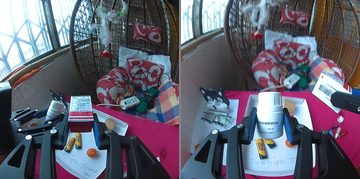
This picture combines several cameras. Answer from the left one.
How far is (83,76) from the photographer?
507mm

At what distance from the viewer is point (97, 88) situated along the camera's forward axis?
1.718ft

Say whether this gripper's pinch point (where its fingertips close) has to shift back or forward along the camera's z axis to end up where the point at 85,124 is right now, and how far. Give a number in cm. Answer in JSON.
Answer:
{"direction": "back", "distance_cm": 2.7}

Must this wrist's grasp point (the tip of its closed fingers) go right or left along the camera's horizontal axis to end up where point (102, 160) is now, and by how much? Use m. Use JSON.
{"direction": "right", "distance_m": 0.075}

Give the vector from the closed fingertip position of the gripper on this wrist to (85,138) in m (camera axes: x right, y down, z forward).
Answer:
(-0.002, 0.180, 0.215)

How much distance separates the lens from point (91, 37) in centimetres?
53.0

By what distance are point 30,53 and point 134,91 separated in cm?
88.8

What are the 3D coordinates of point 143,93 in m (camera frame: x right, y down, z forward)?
(0.445, 0.031, 0.598)

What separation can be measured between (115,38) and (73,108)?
813mm

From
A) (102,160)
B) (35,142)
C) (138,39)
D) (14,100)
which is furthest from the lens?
(138,39)

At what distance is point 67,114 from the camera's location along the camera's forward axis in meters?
0.108

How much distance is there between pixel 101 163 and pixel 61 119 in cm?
26.9

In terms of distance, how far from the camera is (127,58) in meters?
0.677

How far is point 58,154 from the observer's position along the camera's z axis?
28.0cm

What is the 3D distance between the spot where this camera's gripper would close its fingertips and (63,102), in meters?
0.339

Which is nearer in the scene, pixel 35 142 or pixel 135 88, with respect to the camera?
pixel 35 142

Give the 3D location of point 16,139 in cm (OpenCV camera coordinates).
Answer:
(-10.4, 7.3, 7.1)

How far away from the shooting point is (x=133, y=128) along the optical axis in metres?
0.346

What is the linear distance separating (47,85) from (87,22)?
501mm

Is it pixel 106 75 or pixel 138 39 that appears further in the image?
pixel 138 39

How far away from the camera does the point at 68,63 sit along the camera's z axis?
0.627 meters

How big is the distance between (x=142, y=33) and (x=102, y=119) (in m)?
0.784

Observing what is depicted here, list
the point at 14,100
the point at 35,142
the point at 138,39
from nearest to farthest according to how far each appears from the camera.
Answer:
the point at 35,142 < the point at 14,100 < the point at 138,39

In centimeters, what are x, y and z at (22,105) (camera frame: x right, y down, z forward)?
(-37.1, 8.5, 35.6)

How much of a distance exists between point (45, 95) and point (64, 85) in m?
0.180

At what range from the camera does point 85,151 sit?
29.3 cm

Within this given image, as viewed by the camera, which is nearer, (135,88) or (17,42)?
(17,42)
